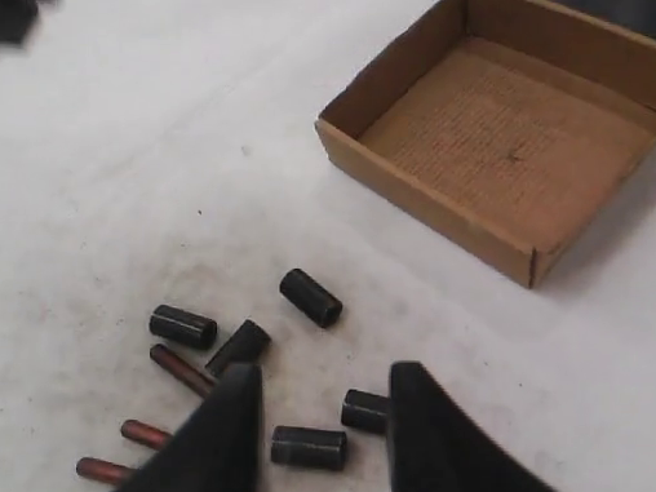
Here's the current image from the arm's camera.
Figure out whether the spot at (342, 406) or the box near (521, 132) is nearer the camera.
the spot at (342, 406)
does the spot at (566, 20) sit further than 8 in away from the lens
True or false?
true
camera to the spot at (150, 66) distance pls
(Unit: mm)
489 mm
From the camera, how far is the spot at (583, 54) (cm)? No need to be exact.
39 cm
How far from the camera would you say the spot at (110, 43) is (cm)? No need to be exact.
52 cm
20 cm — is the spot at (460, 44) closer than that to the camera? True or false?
false
